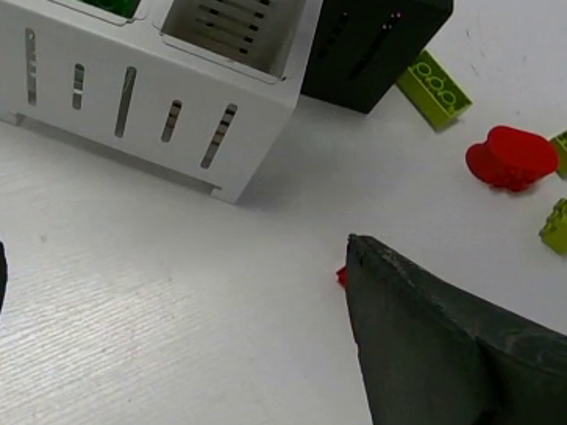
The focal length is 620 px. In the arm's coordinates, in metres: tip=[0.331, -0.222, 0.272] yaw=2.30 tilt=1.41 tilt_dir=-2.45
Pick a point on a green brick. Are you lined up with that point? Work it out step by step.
Green brick: at (430, 88)
Where the gripper would land if it went straight down: (90, 414)
Gap right in the picture ≈ 0.259 m
Gap up in the picture ≈ 0.267 m
Picture right, in the arm's axes = (cos(yaw), sin(yaw)) = (cos(2.30), sin(2.30)) = (-0.666, 0.746)
Picture up, in the arm's axes = (-sin(yaw), cos(yaw)) = (-0.746, -0.666)
Move = gap right × picture right + gap up × picture up = 0.259 × (-0.666, 0.746) + 0.267 × (-0.746, -0.666) = (-0.372, 0.015) m
Target = tip + move = (0.331, -0.222) + (-0.372, 0.015) = (-0.041, -0.207) m
Distance to move = √((-0.372)² + 0.015²) = 0.372 m
Lined up (within 0.02 m)? 0.372 ≥ 0.02, so no
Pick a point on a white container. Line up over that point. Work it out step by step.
White container: at (186, 86)
Where the gripper would land if it went straight down: (90, 414)
Gap right in the picture ≈ 0.031 m
Gap up in the picture ≈ 0.162 m
Picture right, in the arm's axes = (cos(yaw), sin(yaw)) = (cos(2.30), sin(2.30)) = (-0.666, 0.746)
Picture up, in the arm's axes = (-sin(yaw), cos(yaw)) = (-0.746, -0.666)
Move = gap right × picture right + gap up × picture up = 0.031 × (-0.666, 0.746) + 0.162 × (-0.746, -0.666) = (-0.141, -0.085) m
Target = tip + move = (0.331, -0.222) + (-0.141, -0.085) = (0.190, -0.307) m
Distance to move = √((-0.141)² + (-0.085)²) = 0.165 m
Lined up already (within 0.02 m)? 0.165 ≥ 0.02, so no
